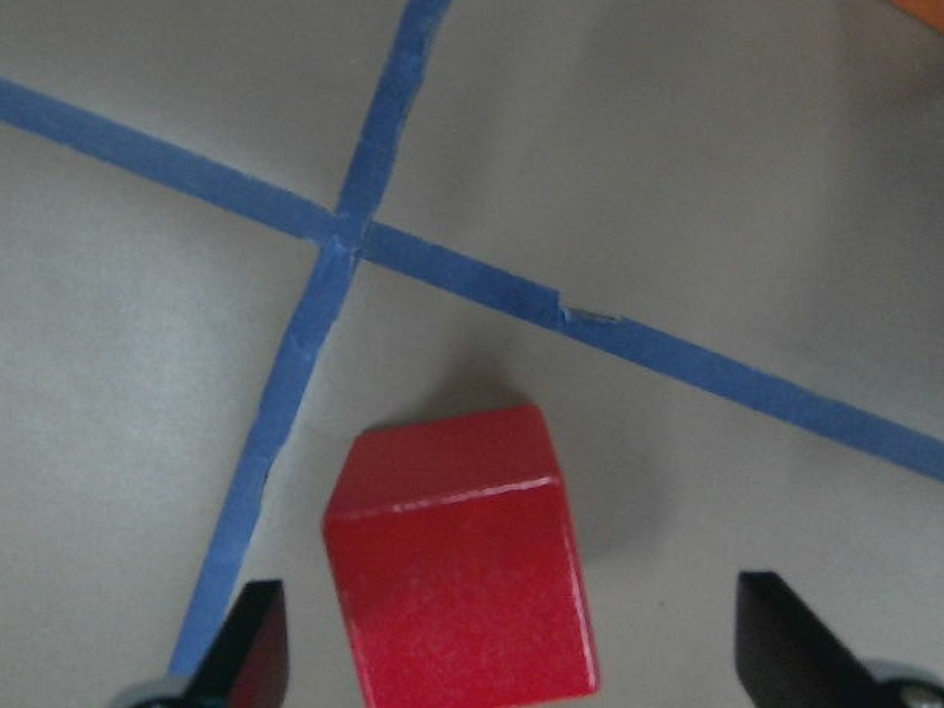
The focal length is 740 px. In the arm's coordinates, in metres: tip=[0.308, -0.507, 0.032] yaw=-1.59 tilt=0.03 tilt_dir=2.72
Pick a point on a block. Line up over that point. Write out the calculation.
Block: at (461, 574)
Spot straight below the gripper: (505, 592)
Gap right in the image: about -0.009 m
Gap up in the image: about 0.011 m
Image right, in the arm's axes = (cos(yaw), sin(yaw)) = (cos(-1.59), sin(-1.59)) = (-0.019, -1.000)
Image up, in the arm's axes = (-sin(yaw), cos(yaw)) = (1.000, -0.019)
Move = gap right * image right + gap up * image up = -0.009 * (-0.019, -1.000) + 0.011 * (1.000, -0.019) = (0.011, 0.009) m
Target = tip + move = (0.308, -0.507) + (0.011, 0.009) = (0.319, -0.498) m
Length of the move = sqrt(0.011^2 + 0.009^2) = 0.014 m
Lined up before the move (within 0.02 m)? 0.014 < 0.02, so yes
